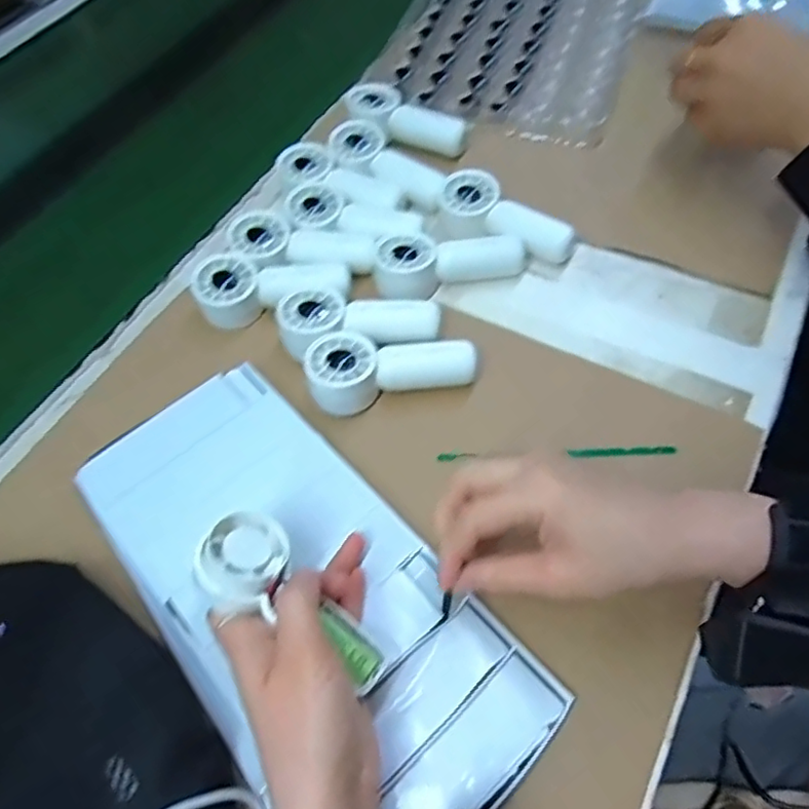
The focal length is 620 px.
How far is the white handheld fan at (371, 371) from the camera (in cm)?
41.8
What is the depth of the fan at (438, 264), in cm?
46.3
